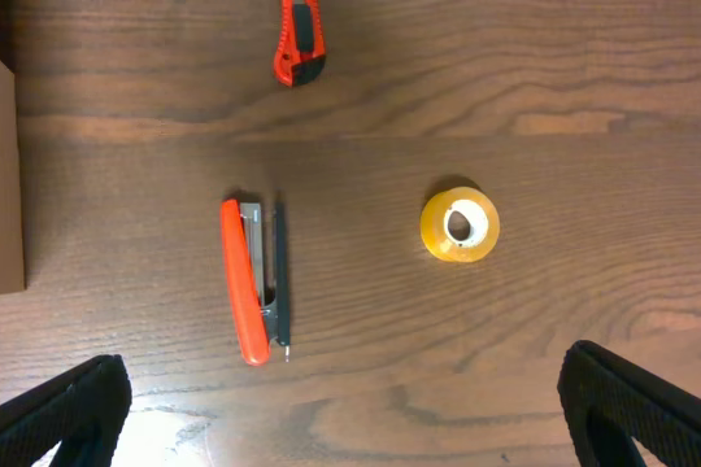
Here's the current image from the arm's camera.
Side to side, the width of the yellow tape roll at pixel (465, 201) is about 6 centimetres.
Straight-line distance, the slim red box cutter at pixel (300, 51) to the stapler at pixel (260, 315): 18 centimetres.
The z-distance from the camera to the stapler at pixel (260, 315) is 26 centimetres.
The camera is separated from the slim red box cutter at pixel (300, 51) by 29 centimetres.
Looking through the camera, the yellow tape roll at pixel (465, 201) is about 31 centimetres away.
